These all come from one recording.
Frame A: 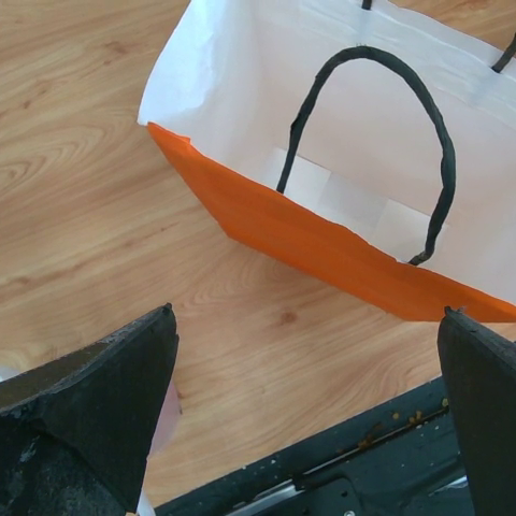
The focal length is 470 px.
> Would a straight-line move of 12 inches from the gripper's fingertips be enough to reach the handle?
Yes
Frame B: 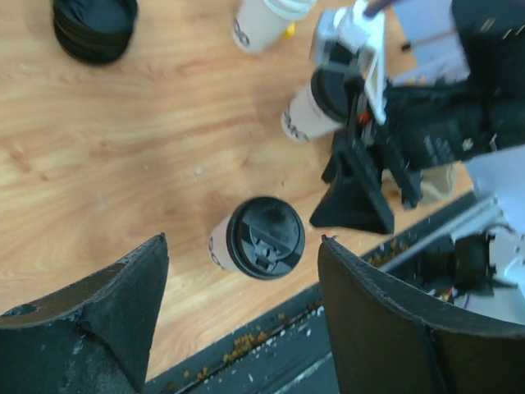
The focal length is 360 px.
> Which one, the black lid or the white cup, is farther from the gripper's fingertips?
The white cup
